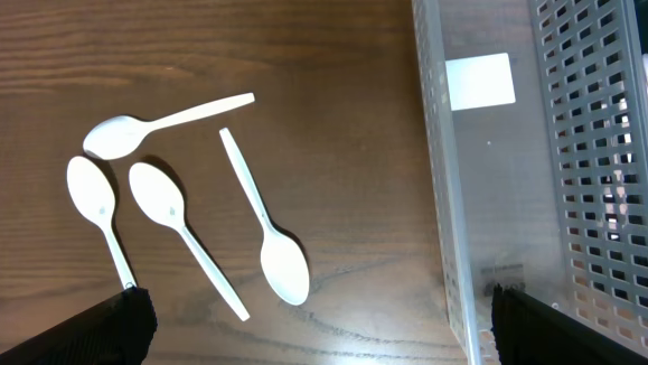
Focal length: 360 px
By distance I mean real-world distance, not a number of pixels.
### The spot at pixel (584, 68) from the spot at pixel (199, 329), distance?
Roughly 0.378 meters in a straight line.

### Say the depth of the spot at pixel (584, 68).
Approximately 0.268 meters.

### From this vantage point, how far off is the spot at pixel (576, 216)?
The spot at pixel (576, 216) sits about 0.292 meters away.

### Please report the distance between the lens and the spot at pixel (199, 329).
It's about 0.325 meters away.

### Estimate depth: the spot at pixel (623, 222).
About 0.248 meters from the camera.

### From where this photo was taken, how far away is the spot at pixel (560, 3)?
0.286 meters or so.

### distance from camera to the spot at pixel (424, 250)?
Close to 0.319 meters.

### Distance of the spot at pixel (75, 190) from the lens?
Depth: 0.326 meters.

